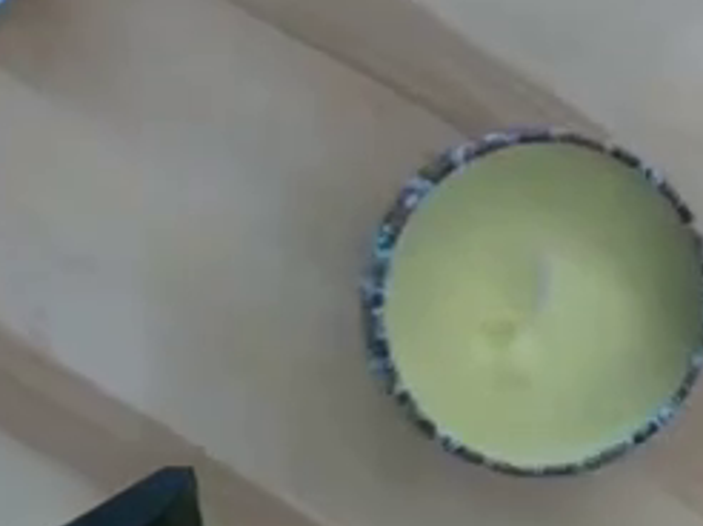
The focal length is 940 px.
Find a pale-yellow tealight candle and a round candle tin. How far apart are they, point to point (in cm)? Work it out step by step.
Pale-yellow tealight candle: pixel (547, 275), depth ≈ 16.4 cm
Round candle tin: pixel (470, 152), depth ≈ 15.6 cm
Gap in the image plane ≈ 2.4 cm
Depth gap = 16.4 - 15.6 = 0.8 cm
Distance = √(gap in the image plane² + depth gap²) = √(2.4² + 0.8²) = 2.5 cm
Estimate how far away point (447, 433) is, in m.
0.160
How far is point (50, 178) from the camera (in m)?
0.188
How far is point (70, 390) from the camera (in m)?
0.192
